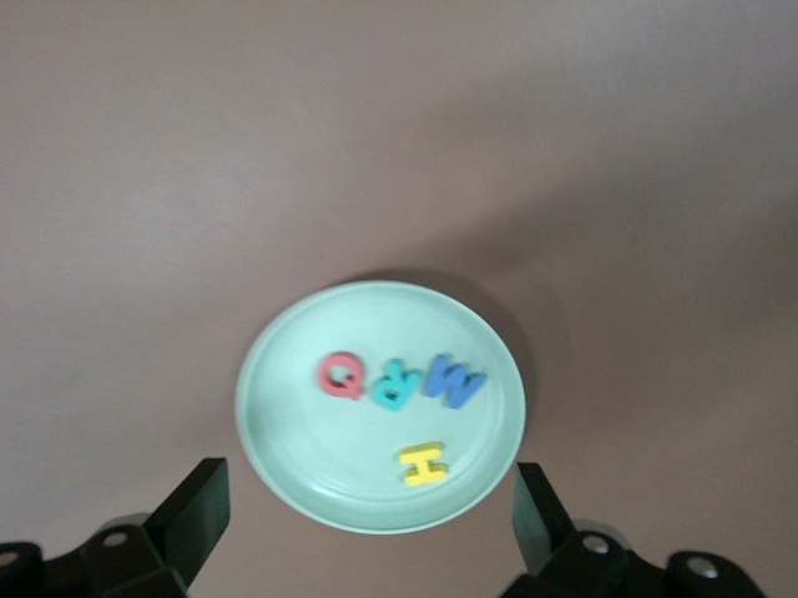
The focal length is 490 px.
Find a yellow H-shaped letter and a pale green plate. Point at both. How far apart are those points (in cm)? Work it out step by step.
Yellow H-shaped letter: at (417, 455), depth ≈ 36.6 cm
Pale green plate: at (322, 449), depth ≈ 37.2 cm
Offset across the image ≈ 7.3 cm
Depth offset = 37.2 - 36.6 = 0.6 cm
Distance = √(offset across the image² + depth offset²) = √(7.3² + 0.6²) = 7.3 cm
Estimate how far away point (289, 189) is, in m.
0.319
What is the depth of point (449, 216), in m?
0.325
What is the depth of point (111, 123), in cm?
30.5
